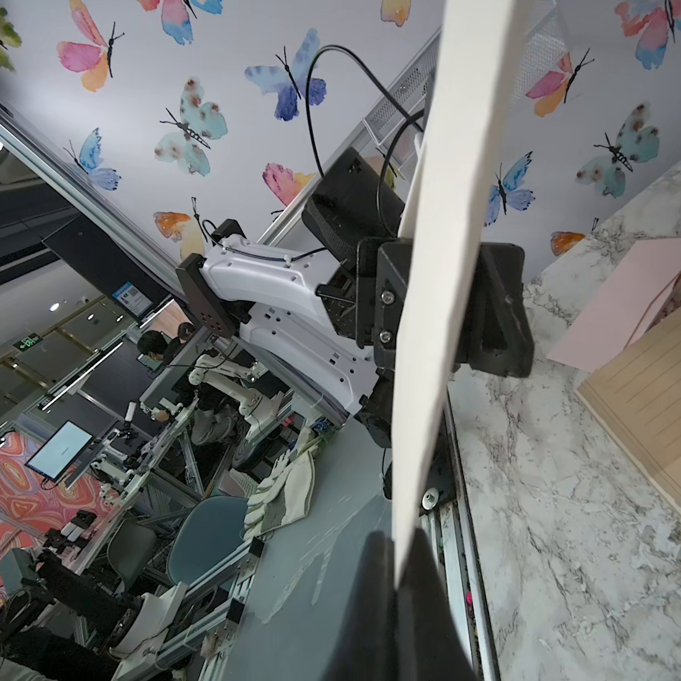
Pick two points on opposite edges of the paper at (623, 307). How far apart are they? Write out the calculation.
Real size ≈ 21.9 cm
Opposite edges: (577, 367), (678, 238)
Size in the image = √((678 - 577)² + (367 - 238)²) = 164 px
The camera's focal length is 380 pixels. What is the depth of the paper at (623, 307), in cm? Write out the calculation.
Depth = focal length · real size / size in the image = 380 · 21.9 / 164 = 50.7 cm
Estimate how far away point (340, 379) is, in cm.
50.2
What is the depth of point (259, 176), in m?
0.720
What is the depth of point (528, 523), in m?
0.413
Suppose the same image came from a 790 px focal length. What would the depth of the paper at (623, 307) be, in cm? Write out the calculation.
Depth = focal length · real size / size in the image = 790 · 21.9 / 164 = 105.5 cm
